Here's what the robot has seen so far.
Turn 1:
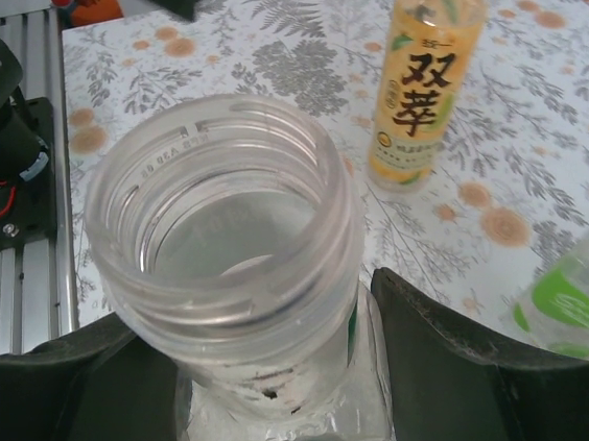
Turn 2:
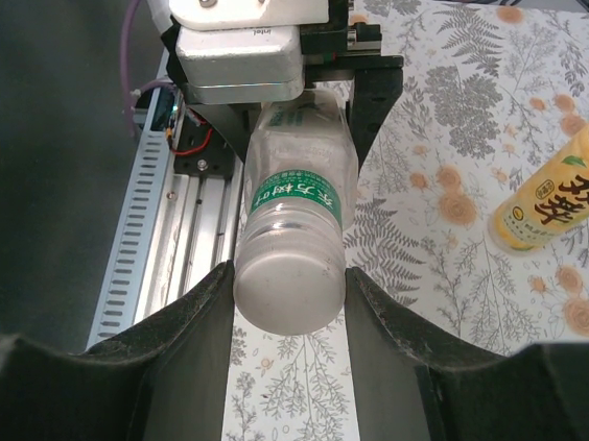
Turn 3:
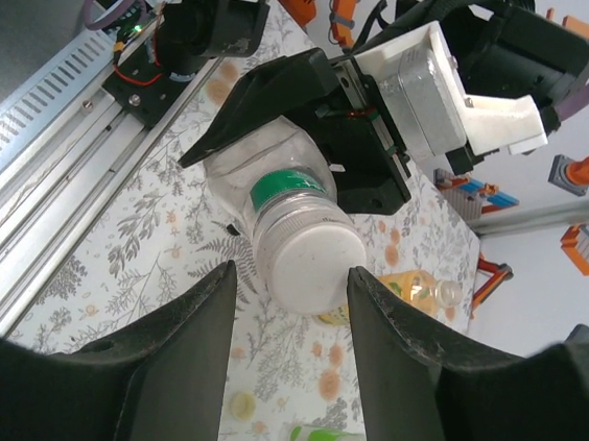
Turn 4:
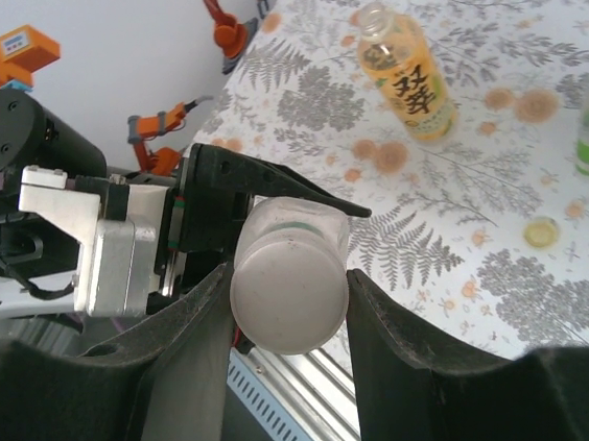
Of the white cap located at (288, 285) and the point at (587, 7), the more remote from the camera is the point at (587, 7).
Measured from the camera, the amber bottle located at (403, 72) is 37.8 cm away.
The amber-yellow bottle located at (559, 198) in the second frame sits 36.1 cm from the camera.
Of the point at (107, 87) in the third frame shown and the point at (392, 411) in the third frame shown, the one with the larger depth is the point at (107, 87) in the third frame shown.
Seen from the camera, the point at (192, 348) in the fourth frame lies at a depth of 8.5 cm.
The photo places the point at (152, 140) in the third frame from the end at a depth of 50.8 cm.
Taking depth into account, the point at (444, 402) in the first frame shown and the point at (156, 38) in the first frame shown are 59.4 cm apart.
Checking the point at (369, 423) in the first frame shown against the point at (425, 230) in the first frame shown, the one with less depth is the point at (369, 423) in the first frame shown.
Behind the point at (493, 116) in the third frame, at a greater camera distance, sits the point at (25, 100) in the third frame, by 23.2 cm.
